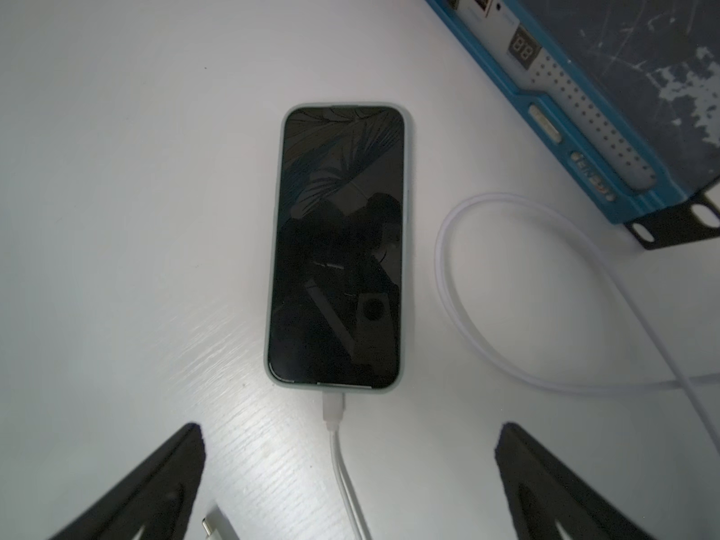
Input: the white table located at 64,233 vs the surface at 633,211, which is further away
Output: the white table located at 64,233
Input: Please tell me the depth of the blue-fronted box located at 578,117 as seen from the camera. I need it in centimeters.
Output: 15.3 cm
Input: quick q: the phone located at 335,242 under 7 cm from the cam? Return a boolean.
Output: false
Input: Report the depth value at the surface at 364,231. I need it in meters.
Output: 0.168 m
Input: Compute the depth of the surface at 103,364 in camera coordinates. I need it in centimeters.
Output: 16.9 cm
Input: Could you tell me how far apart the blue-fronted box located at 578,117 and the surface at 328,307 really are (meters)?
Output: 0.154 m
